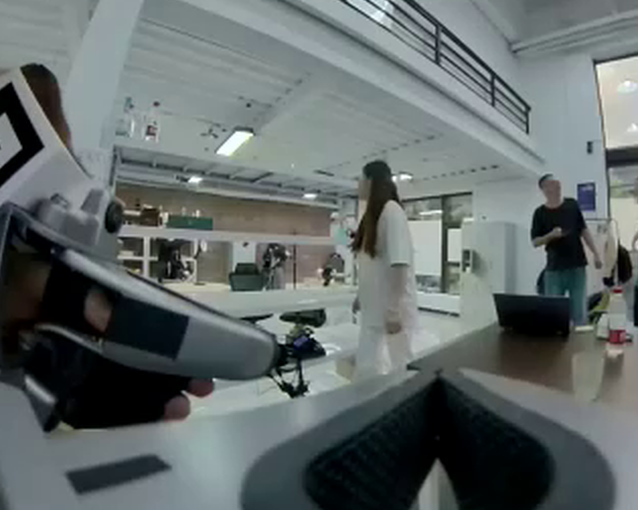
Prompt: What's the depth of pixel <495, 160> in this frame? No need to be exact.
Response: approximately 3.5 meters

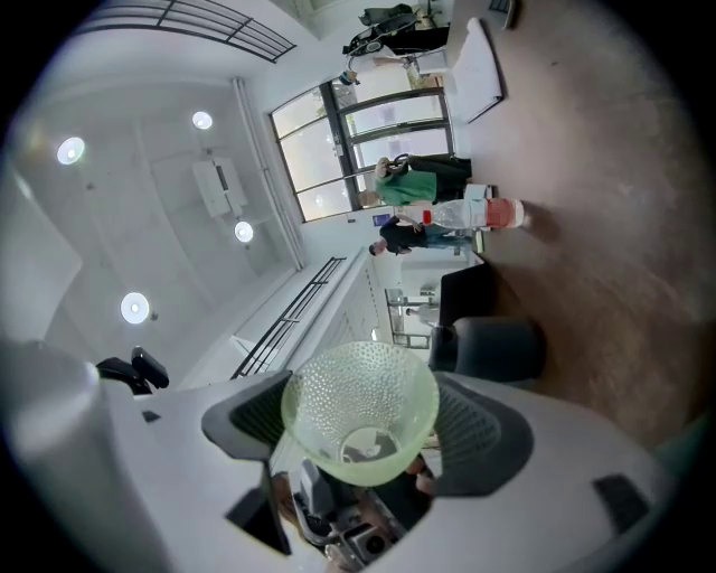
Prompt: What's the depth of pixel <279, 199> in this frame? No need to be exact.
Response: approximately 4.2 meters

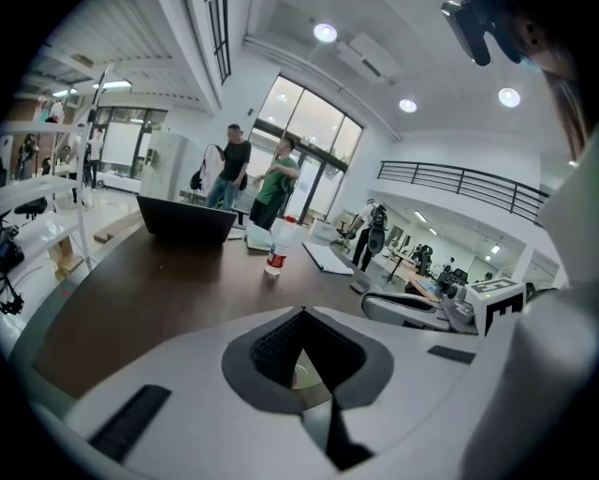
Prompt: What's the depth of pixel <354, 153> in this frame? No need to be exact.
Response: approximately 4.5 meters

